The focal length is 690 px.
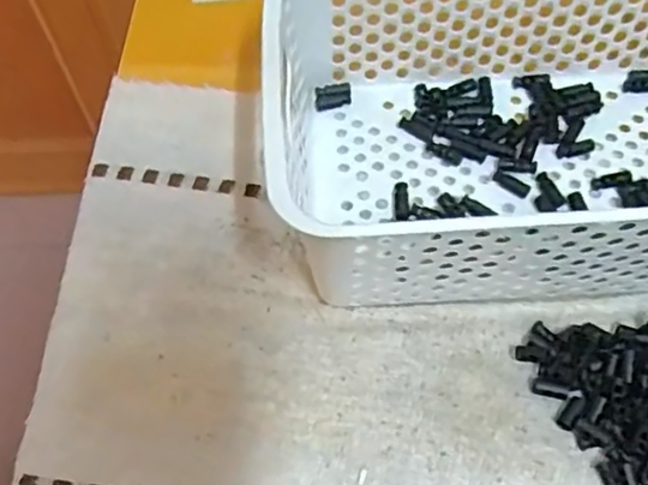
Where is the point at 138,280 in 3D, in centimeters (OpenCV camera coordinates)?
(-11.2, 2.3, 41.7)

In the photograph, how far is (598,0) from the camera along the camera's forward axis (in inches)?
17.38

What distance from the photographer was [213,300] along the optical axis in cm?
40.8

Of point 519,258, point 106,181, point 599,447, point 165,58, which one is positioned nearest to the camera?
point 599,447

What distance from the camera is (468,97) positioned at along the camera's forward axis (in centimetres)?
47.8

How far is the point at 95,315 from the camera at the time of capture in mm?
404

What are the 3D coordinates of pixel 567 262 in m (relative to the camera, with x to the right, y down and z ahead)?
(0.139, 0.011, 0.395)

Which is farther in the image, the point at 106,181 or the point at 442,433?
the point at 106,181

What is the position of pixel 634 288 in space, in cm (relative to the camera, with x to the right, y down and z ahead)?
(17.7, 2.6, 39.3)

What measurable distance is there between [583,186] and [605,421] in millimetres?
152

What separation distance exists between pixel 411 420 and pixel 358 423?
0.03 meters

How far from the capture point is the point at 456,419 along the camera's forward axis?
37.5 centimetres

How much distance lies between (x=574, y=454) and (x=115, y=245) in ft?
0.96

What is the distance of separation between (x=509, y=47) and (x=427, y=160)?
0.323 ft

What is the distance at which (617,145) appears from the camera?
0.46 m

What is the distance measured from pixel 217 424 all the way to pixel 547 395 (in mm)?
181

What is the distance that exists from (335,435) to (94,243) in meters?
0.19

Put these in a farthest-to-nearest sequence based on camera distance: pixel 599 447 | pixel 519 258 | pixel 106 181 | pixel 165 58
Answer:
1. pixel 165 58
2. pixel 106 181
3. pixel 519 258
4. pixel 599 447

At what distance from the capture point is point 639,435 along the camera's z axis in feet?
1.17

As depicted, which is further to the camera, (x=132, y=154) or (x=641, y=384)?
(x=132, y=154)

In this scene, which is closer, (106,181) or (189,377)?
(189,377)

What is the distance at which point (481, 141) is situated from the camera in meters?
0.46

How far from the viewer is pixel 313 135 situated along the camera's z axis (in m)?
0.47
